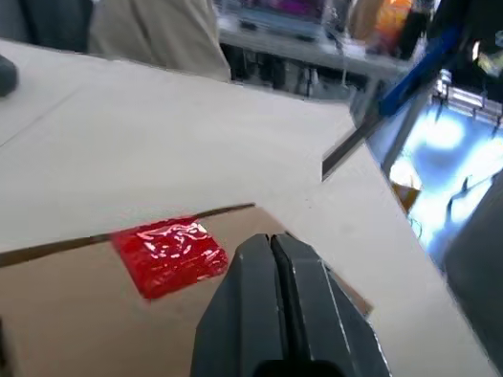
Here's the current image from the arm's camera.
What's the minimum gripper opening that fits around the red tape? ~42 millimetres
